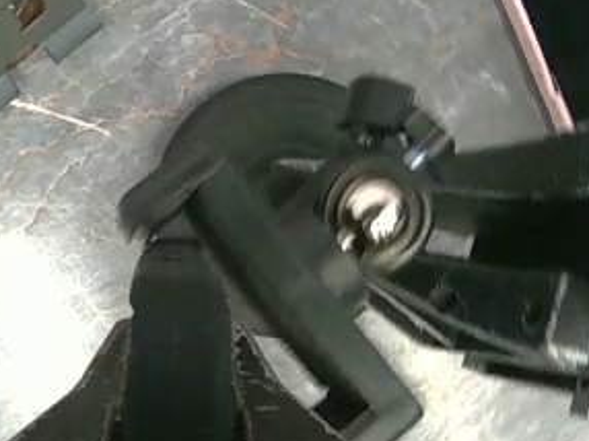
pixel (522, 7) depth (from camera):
36 centimeters
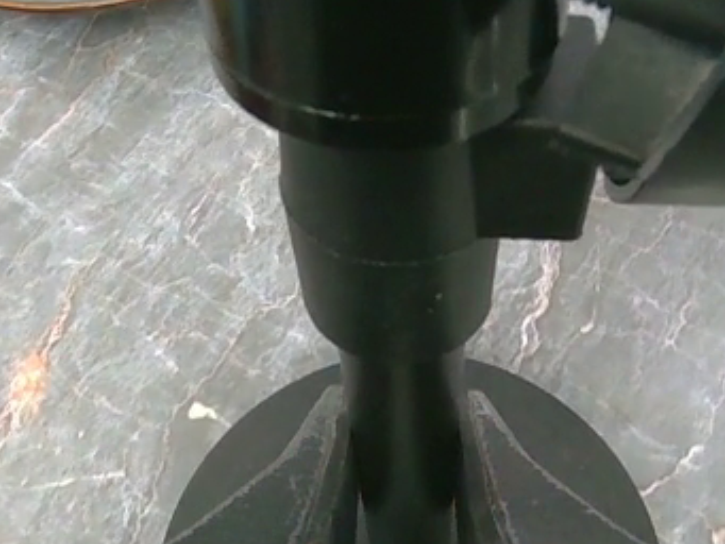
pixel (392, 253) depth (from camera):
9 centimeters
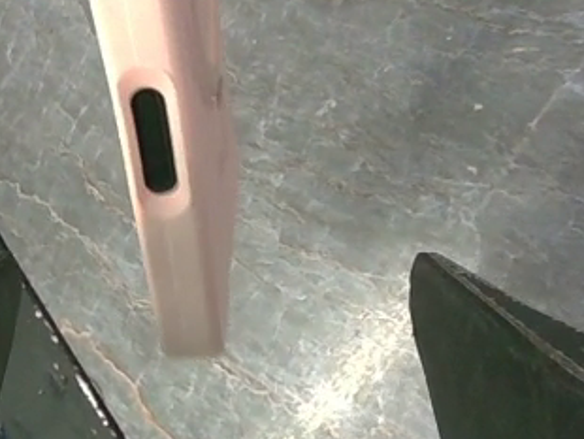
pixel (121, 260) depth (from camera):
37 centimeters
